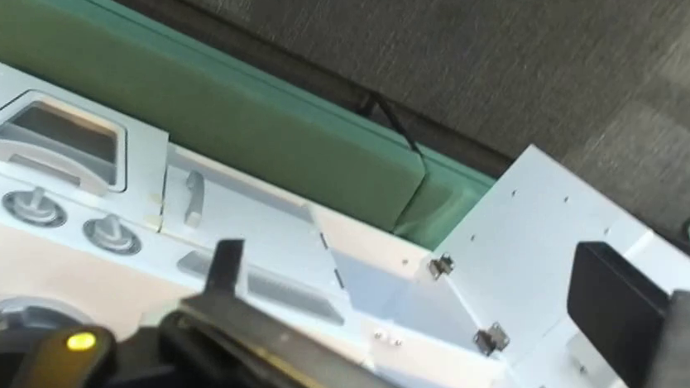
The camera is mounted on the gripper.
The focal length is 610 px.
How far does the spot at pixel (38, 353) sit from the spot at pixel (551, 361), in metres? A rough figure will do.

0.77 m

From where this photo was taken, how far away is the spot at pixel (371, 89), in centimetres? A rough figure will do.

138 cm

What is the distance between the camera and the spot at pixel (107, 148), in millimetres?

728 mm

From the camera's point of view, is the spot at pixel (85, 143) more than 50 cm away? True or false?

true

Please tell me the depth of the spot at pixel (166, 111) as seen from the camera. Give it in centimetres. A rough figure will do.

89 cm

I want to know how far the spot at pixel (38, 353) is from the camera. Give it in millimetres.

93 mm

